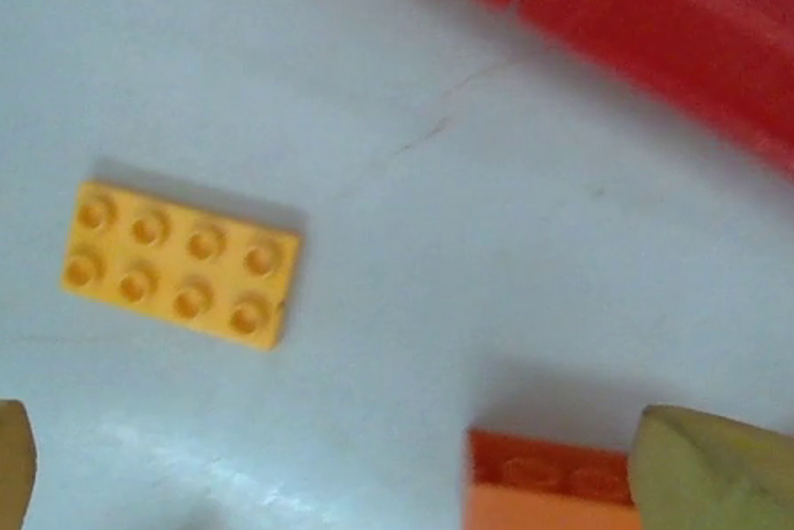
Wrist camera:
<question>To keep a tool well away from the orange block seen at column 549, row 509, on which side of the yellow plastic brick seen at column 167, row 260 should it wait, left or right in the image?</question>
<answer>left</answer>
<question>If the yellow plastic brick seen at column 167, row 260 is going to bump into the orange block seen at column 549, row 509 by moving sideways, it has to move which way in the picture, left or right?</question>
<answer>right</answer>
